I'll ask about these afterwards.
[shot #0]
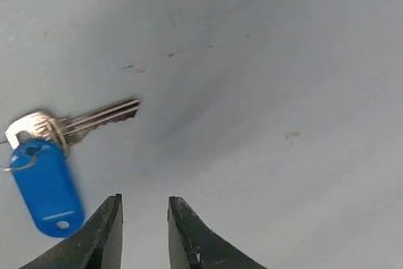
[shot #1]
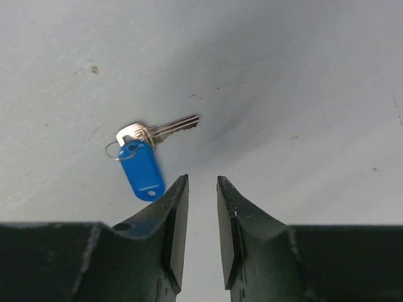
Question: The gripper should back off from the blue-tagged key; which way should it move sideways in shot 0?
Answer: Right.

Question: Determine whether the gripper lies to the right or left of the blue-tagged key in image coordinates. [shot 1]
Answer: Right.

